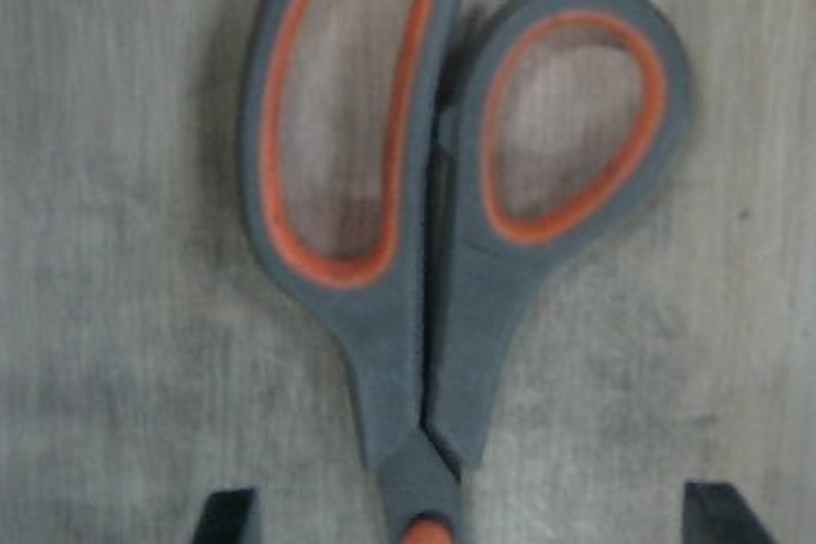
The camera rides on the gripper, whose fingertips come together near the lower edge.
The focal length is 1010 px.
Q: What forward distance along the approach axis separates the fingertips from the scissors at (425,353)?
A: ~3.0 centimetres
